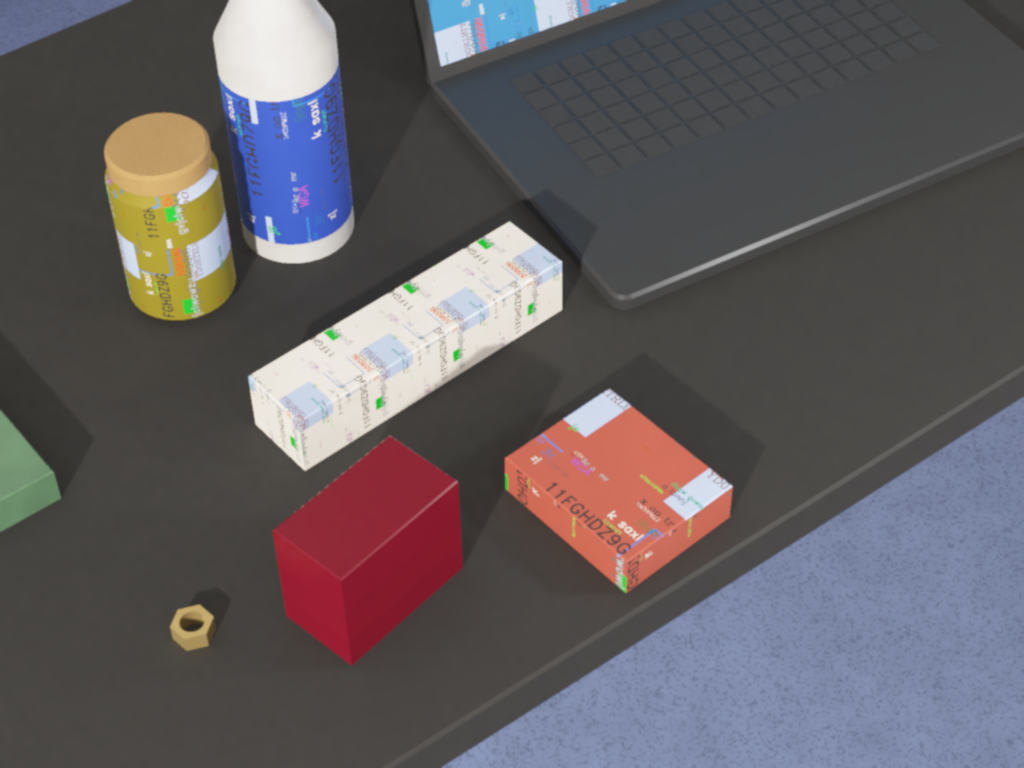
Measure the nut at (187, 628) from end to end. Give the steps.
Real size ≈ 2.1 cm
Opposite edges: (172, 632), (214, 622)
Apparent size = sqrt((214 - 172)^2 + (632 - 622)^2) = 43 px
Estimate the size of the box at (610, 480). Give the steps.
Real size ≈ 9.8 cm
Opposite edges: (550, 428), (687, 547)
Apparent size = sqrt((687 - 550)^2 + (547 - 428)^2) = 181 px
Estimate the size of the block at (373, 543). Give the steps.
Real size ≈ 11.2 cm
Opposite edges: (289, 617), (450, 476)
Apparent size = sqrt((450 - 289)^2 + (617 - 476)^2) = 214 px
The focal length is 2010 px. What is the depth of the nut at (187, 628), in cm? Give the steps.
Distance = focal length * real size / apparent size = 2010 * 2.1 / 43 = 98.2 cm
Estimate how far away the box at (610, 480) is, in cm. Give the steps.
Distance = focal length * real size / apparent size = 2010 * 9.8 / 181 = 108.8 cm
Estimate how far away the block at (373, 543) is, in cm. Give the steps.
Distance = focal length * real size / apparent size = 2010 * 11.2 / 214 = 105.2 cm
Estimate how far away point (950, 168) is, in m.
1.24
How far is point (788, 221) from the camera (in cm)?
120.7
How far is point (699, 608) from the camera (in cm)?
213.8
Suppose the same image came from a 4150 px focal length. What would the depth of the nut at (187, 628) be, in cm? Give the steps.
Distance = focal length * real size / apparent size = 4150 * 2.1 / 43 = 202.7 cm
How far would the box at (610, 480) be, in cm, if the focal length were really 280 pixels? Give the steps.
Distance = focal length * real size / apparent size = 280 * 9.8 / 181 = 15.2 cm
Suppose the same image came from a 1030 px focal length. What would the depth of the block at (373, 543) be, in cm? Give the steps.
Distance = focal length * real size / apparent size = 1030 * 11.2 / 214 = 53.9 cm
